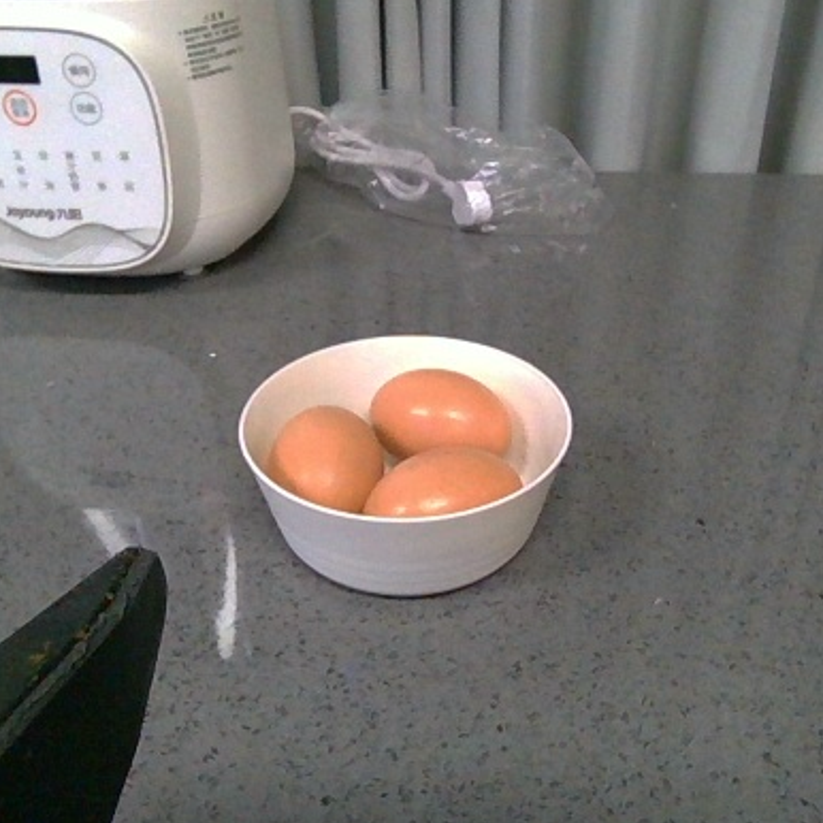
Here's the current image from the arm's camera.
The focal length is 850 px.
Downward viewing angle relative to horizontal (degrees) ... 32
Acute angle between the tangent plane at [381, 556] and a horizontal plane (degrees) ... 75
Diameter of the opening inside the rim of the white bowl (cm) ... 11
